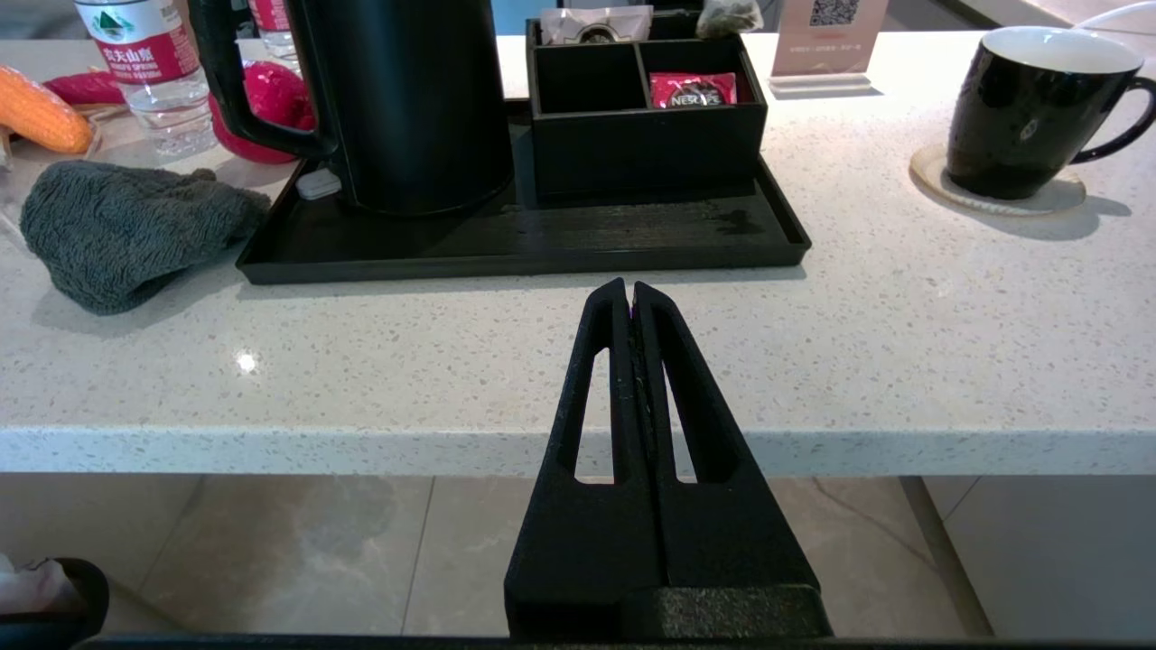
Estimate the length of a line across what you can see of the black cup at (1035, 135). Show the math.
Physical span ≈ 13.4 cm
Edge pixels: (992, 211), (1094, 33)
Span in pixels = sqrt((1094 - 992)^2 + (211 - 33)^2) = 205 px
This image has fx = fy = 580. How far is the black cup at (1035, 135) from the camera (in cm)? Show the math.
Depth = focal length * physical span / span in pixels = 580 * 13.4 / 205 = 37.9 cm
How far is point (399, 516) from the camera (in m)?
1.18
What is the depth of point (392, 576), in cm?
110.1
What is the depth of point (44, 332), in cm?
33.4
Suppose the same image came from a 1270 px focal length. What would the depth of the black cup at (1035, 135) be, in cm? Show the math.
Depth = focal length * physical span / span in pixels = 1270 * 13.4 / 205 = 83.0 cm
